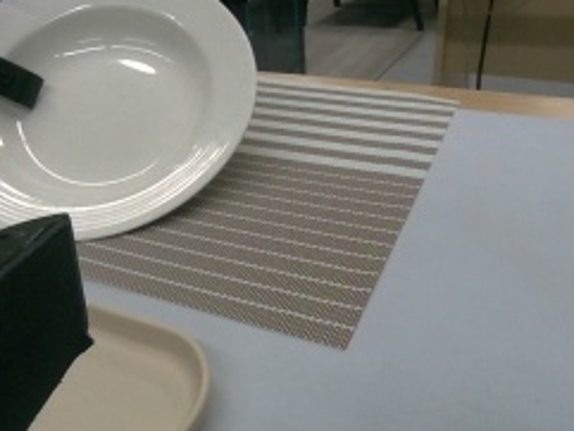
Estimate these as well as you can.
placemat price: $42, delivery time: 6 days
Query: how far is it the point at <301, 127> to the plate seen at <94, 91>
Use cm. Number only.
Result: 15.3
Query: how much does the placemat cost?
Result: $42
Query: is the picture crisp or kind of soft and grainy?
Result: kind of soft and grainy
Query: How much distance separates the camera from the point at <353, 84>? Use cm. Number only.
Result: 51.7
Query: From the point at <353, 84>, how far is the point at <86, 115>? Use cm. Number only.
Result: 26.4
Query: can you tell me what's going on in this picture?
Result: a round white plate sits partly over a placemat on a pale table, with a beige tray and dark gripper fingers at the left.
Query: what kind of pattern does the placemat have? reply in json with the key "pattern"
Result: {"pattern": "stripes"}
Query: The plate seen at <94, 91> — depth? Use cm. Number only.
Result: 36.5
